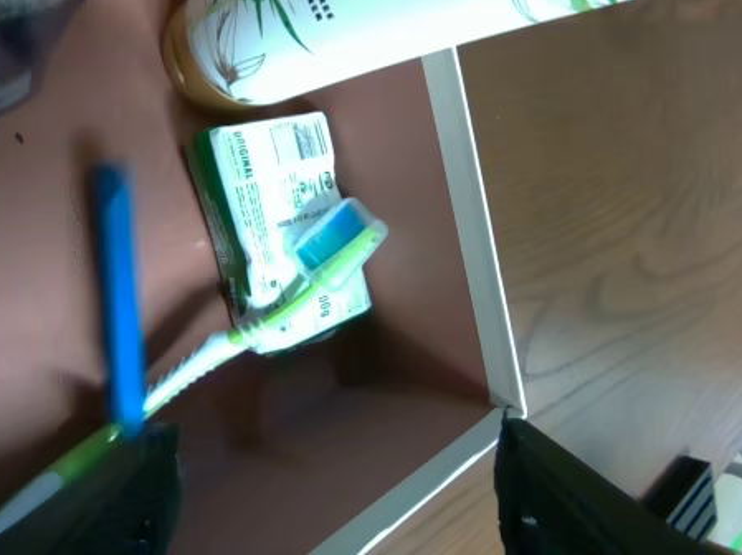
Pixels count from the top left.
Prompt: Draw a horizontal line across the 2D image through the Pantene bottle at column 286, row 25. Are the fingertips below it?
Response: yes

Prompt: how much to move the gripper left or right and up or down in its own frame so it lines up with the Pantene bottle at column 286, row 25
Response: 1.0 cm to the left / 6.5 cm up

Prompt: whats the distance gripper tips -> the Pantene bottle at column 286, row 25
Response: around 10.7 cm

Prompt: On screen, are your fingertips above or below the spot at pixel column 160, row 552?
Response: above

